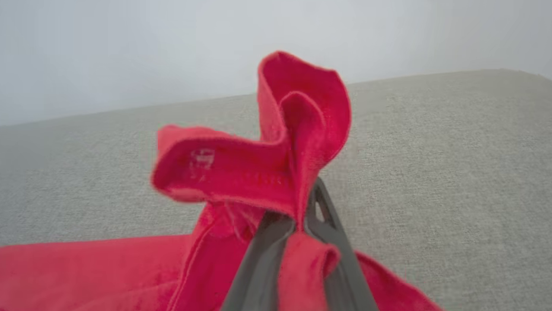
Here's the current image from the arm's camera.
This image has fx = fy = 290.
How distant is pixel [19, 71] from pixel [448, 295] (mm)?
735 millimeters
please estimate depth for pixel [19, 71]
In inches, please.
22 inches
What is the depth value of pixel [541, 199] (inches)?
7 inches
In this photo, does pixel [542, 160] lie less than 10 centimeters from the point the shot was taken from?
no
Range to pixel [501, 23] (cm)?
43 centimeters
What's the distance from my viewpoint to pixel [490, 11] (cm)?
42 centimeters
